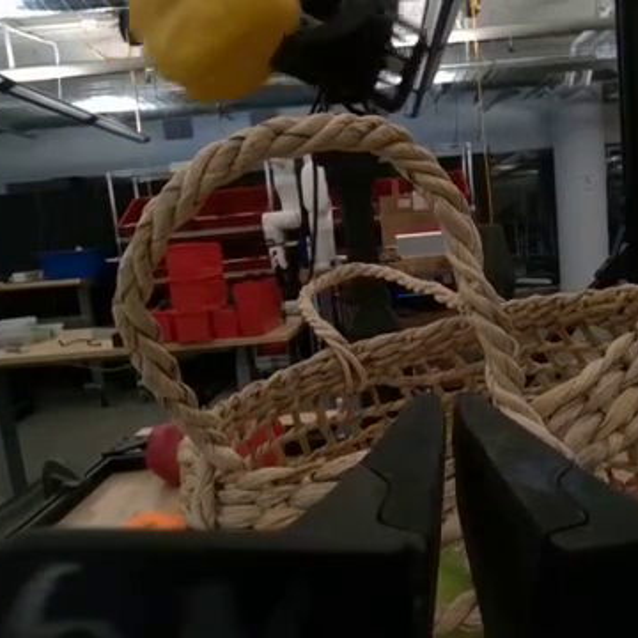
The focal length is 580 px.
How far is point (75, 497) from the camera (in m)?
0.669
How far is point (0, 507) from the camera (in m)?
2.492
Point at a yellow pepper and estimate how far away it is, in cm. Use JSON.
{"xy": [195, 25], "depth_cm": 30.9}
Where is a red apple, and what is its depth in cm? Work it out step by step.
Location: (163, 440)
Endpoints: (162, 478), (164, 423)
Span in pixels = √((164 − 162)² + (478 − 423)²) = 55 px
Real span ≈ 6.6 cm
Distance = focal length × real span / span in pixels = 580 × 6.6 / 55 = 69.6 cm
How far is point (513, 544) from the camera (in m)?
0.071
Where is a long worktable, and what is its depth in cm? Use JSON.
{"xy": [77, 348], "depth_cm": 225.0}
